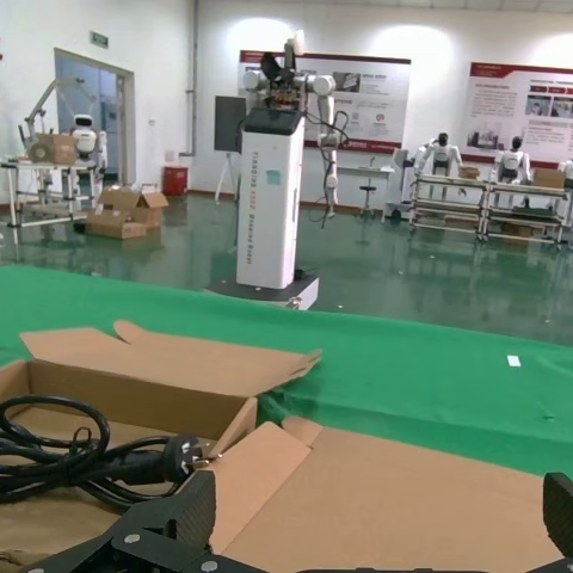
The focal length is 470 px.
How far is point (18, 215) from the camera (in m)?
4.525
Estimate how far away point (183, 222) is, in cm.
543.0
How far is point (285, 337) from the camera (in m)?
0.728
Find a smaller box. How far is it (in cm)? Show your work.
Position in the image: (547, 178)
Edge pixels: (533, 176), (564, 180)
Span in pixels = √((564 − 533)² + (180 − 176)²) = 31 px
Real span ≈ 35.9 cm
Distance from the camera = focal length × real span / span in pixels = 470 × 35.9 / 31 = 544.3 cm
